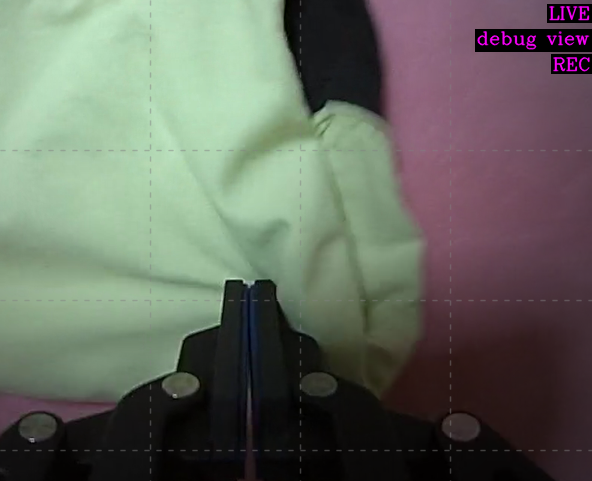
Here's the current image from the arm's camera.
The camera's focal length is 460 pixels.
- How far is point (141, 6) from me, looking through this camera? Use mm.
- Approx. 115 millimetres
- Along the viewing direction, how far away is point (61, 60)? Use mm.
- Approx. 115 millimetres
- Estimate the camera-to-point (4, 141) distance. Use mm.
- Approx. 113 millimetres
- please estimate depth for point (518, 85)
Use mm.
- Approx. 124 millimetres
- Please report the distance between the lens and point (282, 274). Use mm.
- Approx. 107 millimetres
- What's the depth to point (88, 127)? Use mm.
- Approx. 113 millimetres
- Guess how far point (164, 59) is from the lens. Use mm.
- Approx. 113 millimetres
